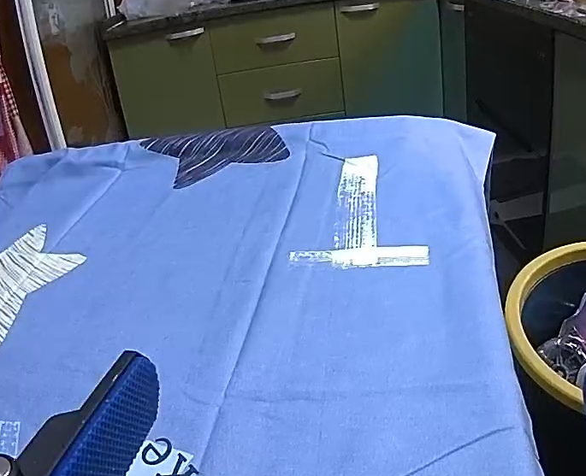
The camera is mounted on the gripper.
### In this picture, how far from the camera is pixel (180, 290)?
44.9 cm

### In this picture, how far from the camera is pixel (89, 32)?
172.8 cm

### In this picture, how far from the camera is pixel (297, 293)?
41.8 cm

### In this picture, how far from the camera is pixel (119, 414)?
9.6 cm

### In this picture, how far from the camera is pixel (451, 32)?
172.1 cm

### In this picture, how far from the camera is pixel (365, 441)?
28.8 cm

